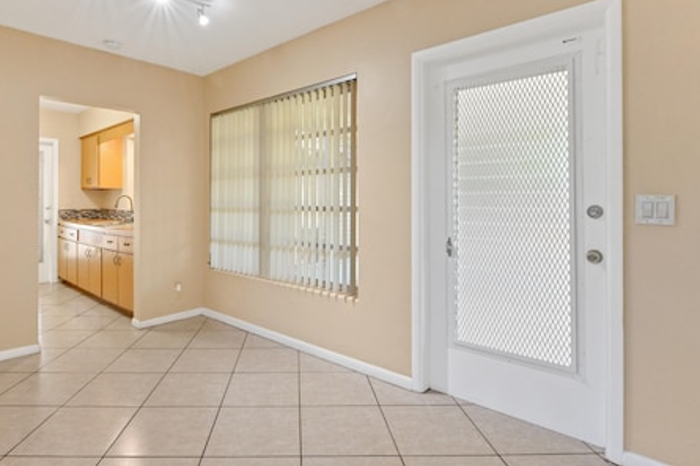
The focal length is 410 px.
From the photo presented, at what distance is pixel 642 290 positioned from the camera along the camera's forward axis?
6.81ft

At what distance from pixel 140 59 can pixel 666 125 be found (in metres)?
3.95

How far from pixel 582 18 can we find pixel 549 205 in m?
0.95

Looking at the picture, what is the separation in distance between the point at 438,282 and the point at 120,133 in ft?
15.2

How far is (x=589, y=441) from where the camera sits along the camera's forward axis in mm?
2351

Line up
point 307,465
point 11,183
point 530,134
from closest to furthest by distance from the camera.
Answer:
point 307,465, point 530,134, point 11,183

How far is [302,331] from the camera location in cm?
348

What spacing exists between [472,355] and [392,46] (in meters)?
2.07

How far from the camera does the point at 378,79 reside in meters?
2.85

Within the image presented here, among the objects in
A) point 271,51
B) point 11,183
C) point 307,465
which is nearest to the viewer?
point 307,465

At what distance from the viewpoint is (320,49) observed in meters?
3.16

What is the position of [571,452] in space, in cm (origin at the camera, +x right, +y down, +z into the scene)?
(105, 105, 227)

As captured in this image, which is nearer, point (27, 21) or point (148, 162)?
point (27, 21)

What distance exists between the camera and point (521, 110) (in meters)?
2.41

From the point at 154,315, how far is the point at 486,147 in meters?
3.38

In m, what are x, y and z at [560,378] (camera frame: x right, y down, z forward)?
(1.08, 0.75, 2.41)

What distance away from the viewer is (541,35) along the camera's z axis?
7.42 ft

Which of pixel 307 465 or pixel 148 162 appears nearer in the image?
pixel 307 465

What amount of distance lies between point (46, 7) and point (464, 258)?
333 cm

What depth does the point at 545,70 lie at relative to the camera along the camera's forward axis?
231 centimetres

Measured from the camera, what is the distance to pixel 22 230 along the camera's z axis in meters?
2.94

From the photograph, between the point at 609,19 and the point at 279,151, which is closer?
the point at 609,19

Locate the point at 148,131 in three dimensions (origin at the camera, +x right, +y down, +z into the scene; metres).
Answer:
(-2.03, -1.02, 3.75)
